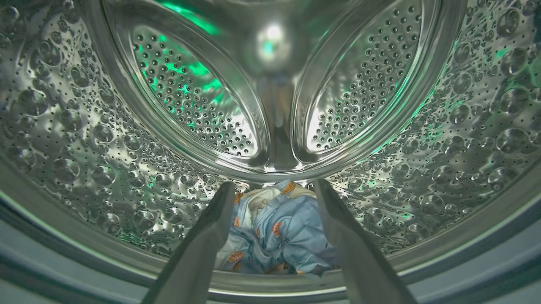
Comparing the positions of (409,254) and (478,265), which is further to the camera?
(409,254)

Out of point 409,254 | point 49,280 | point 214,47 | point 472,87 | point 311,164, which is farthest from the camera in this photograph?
point 311,164

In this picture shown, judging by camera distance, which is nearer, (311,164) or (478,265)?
(478,265)

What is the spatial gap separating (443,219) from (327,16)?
11.98 inches

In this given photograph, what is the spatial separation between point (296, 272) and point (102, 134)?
0.307 meters

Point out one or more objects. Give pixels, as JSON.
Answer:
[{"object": "steel drum", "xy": [75, 126]}]

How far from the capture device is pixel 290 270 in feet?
0.693

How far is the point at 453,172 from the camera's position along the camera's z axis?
0.252m

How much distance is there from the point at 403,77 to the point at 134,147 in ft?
1.480

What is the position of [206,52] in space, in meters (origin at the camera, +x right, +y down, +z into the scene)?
(-0.100, -0.168, 0.322)

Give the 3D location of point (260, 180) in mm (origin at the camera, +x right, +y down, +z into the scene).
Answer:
(-21, 44, 443)

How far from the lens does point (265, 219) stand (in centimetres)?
25.0

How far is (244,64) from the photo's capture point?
12.87 inches

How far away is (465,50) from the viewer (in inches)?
10.33

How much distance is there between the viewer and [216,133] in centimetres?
42.0

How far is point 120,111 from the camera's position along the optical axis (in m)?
0.324

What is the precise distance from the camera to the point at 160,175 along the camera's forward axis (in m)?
0.336

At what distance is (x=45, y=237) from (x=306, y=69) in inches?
13.61
